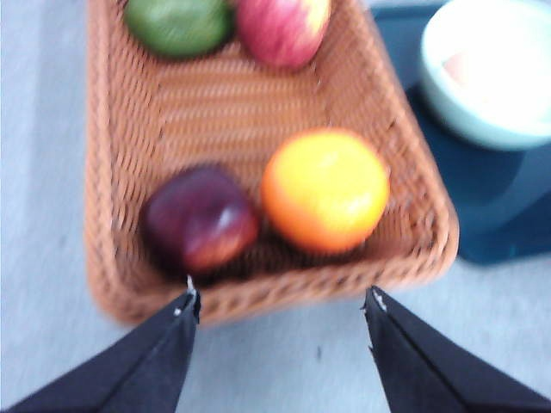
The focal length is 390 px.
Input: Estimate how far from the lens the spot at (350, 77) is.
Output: 0.294 metres
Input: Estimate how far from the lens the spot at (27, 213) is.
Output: 0.269 metres
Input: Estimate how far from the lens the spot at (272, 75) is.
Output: 0.330 metres
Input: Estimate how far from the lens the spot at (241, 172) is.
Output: 0.286 metres
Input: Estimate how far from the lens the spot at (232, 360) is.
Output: 0.240 metres
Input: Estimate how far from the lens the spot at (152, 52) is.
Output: 0.302 metres
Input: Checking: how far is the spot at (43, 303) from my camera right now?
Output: 0.244 metres
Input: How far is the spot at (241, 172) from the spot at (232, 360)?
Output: 0.127 metres
